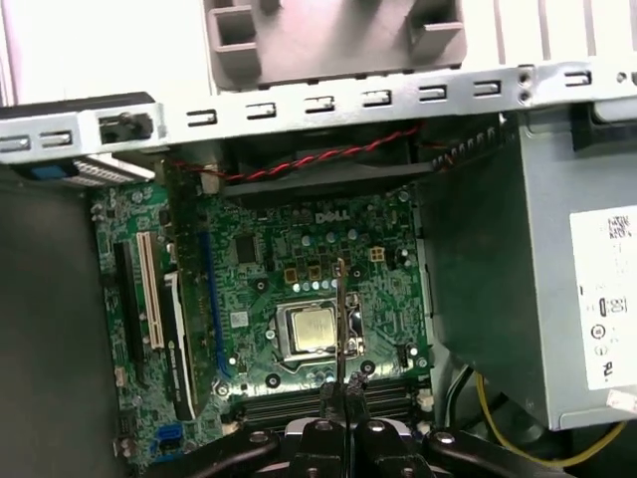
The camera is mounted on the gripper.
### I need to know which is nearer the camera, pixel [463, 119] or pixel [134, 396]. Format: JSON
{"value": "pixel [463, 119]"}

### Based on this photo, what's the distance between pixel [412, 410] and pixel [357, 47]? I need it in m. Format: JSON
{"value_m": 0.291}

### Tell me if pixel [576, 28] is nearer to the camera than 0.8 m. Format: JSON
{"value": true}

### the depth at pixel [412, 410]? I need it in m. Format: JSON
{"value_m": 0.306}

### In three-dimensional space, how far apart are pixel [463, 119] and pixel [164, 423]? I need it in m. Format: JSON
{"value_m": 0.296}

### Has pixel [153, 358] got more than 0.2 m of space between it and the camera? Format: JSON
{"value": true}

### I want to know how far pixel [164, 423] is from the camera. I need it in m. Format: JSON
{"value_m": 0.302}

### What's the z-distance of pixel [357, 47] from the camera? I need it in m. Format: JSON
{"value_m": 0.314}

